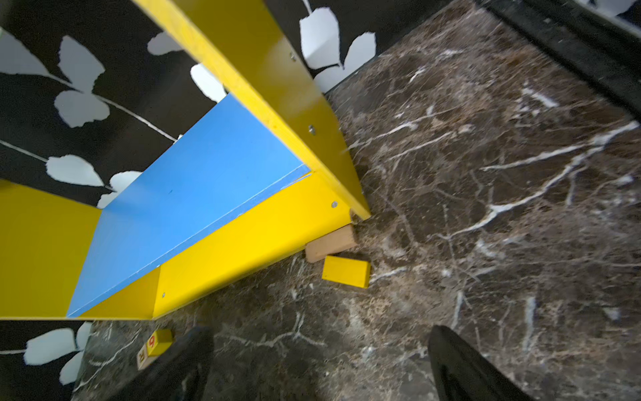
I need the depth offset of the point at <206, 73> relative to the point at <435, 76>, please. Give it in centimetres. The point at <206, 73> sits deeper in the scene than the point at <435, 76>, by 7.6cm.
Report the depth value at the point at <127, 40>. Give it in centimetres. The camera is separated from the point at <127, 40> by 34.7cm.
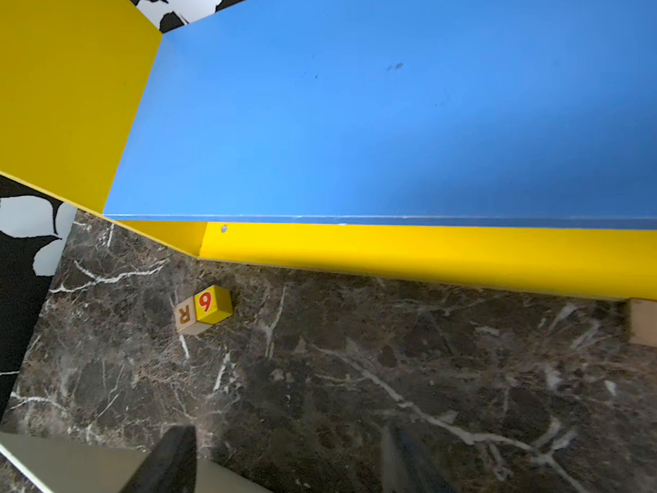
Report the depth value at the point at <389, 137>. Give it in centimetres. The camera is separated from the point at <389, 137> by 22.1cm.
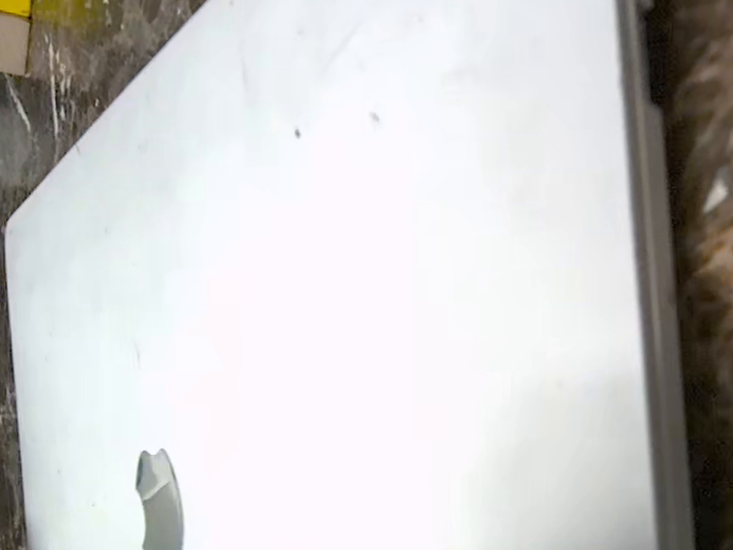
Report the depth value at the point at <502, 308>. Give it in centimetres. The camera is separated from the point at <502, 308> by 10.2cm.
